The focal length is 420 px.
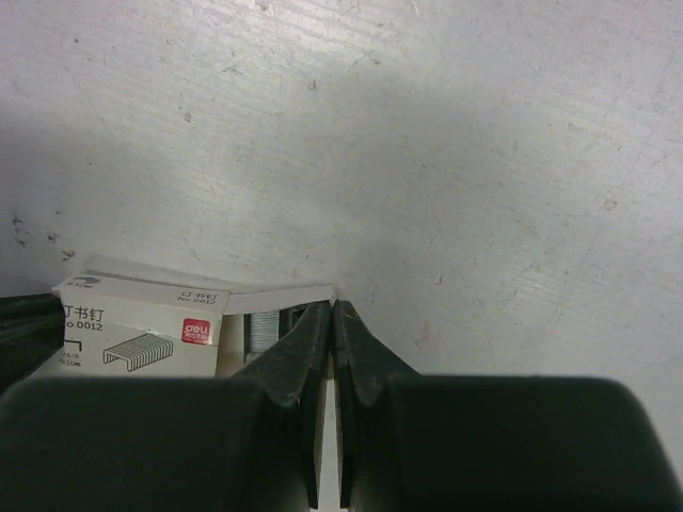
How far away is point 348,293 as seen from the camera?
15.0cm

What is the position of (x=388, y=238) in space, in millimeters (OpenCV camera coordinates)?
(17, -5, 143)

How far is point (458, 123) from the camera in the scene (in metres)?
0.130

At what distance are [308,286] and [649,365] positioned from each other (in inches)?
5.38

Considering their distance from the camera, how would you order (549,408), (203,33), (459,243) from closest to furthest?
1. (549,408)
2. (203,33)
3. (459,243)

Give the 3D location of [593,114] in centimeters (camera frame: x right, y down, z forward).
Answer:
(7.9, -4.4, 12.9)

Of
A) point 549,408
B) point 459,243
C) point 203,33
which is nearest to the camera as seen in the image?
point 549,408

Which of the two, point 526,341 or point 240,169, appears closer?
point 240,169

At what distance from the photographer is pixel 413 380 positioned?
0.035 m

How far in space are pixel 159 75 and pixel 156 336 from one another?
8.1 centimetres

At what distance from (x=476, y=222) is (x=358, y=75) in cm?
6.1

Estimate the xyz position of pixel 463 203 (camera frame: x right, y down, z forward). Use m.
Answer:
(0.041, -0.017, 0.139)

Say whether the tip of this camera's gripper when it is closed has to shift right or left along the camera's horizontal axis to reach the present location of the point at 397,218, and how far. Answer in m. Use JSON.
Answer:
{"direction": "right", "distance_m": 0.022}

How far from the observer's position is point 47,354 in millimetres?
138

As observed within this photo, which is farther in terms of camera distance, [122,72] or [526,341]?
[526,341]

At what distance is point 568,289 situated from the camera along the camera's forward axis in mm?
151

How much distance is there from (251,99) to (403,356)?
105mm

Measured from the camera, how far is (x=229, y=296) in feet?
0.483

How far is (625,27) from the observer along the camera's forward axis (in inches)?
4.75

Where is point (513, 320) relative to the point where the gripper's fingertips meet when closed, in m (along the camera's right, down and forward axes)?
(0.068, 0.006, 0.006)

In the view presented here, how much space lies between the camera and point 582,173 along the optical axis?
0.445ft

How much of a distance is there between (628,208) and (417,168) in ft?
0.241

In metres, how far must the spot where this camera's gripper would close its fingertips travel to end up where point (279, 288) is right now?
0.020

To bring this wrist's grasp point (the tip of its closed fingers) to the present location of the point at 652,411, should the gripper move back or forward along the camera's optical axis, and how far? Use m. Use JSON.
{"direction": "forward", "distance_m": 0.021}

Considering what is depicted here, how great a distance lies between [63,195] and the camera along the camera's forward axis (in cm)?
13.7

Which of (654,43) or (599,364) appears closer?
(654,43)

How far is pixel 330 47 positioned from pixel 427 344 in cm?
10.7
